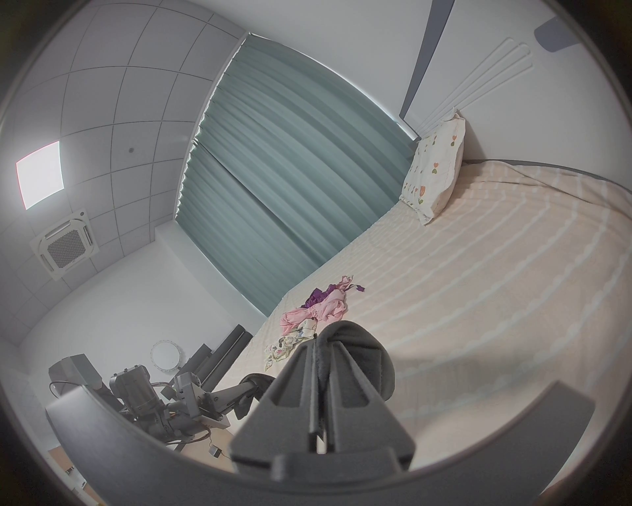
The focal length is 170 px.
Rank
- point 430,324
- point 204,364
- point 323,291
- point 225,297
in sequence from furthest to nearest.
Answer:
point 225,297
point 204,364
point 323,291
point 430,324

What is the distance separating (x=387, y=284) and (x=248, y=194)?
1.989 m

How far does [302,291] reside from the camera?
1.474m

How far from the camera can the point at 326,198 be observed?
5.602ft

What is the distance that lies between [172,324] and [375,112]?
385.4 centimetres

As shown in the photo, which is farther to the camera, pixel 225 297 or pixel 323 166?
pixel 225 297

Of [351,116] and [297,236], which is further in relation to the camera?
[297,236]

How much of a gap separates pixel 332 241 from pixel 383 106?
140.3cm

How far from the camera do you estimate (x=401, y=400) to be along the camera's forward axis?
0.681ft

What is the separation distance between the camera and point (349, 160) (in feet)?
4.814

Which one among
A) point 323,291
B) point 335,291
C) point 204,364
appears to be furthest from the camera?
point 204,364

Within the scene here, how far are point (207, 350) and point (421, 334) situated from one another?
9.551 feet

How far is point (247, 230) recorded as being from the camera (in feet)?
7.374

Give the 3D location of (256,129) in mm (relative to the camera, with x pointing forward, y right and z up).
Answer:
(1574, -656, 1359)

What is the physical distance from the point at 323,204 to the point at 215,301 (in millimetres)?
2384

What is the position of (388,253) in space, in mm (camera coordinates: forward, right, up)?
(692, 310, -2)

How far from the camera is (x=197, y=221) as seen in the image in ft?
8.367

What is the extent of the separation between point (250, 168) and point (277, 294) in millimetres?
1853

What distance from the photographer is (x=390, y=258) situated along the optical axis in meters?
0.655

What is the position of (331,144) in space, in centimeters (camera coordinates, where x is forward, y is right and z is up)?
(144.2, 15.1, 102.9)

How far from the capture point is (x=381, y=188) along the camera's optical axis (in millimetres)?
1491

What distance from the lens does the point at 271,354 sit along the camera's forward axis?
2.412 feet

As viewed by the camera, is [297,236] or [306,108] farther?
[297,236]
